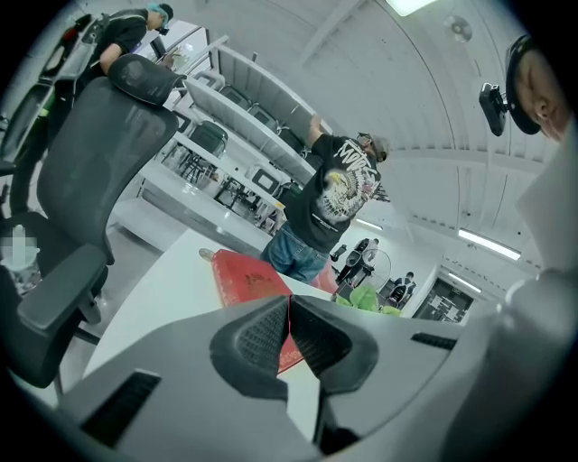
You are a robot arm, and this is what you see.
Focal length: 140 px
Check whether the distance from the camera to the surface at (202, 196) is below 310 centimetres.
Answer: Yep.
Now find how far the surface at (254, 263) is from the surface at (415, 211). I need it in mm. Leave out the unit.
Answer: 3946
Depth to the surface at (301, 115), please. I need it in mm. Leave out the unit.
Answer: 1135
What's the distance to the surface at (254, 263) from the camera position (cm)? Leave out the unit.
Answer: 34.7
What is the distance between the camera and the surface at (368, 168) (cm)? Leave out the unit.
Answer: 66.0
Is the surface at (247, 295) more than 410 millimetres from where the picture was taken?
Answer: Nope.
